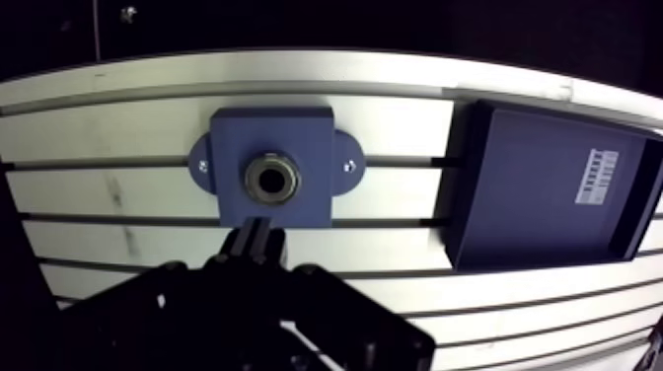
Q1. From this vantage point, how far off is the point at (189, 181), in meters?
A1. 0.259 meters

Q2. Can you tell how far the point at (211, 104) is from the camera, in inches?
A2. 9.2 inches

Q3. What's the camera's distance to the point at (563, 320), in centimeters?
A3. 35.4 centimeters

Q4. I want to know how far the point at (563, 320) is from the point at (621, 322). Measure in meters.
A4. 0.128 meters

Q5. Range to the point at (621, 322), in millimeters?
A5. 373 millimeters

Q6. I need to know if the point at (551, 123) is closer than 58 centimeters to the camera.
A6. yes

